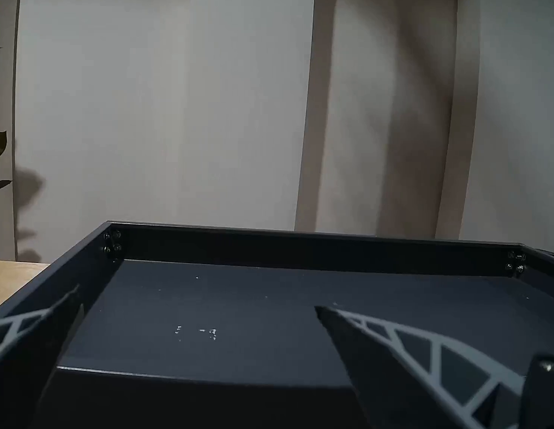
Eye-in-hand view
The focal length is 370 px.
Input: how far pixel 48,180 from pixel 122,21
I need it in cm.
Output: Roughly 79.7 cm.
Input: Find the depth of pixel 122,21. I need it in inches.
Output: Roughly 57.1 in.
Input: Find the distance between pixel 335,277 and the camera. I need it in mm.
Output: Roughly 529 mm.
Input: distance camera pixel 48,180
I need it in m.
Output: Roughly 1.505 m.
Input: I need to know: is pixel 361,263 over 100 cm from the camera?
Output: No.
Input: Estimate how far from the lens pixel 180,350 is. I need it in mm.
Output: Roughly 303 mm.
